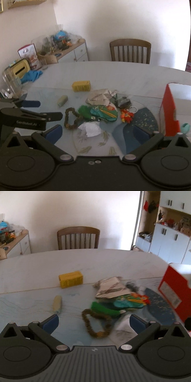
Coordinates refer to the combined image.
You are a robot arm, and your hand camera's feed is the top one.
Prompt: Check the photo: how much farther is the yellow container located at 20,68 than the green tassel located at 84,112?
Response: 315 millimetres

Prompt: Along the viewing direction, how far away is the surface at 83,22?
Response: 1093 millimetres

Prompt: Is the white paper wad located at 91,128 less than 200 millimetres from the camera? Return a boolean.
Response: false

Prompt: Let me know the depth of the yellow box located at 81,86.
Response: 435 millimetres

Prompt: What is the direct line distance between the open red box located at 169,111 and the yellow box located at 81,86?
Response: 330 millimetres

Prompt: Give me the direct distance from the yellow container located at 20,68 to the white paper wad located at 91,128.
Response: 725 millimetres

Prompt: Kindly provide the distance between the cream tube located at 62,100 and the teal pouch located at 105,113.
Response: 183 millimetres

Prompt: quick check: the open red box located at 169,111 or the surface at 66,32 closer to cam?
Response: the open red box located at 169,111

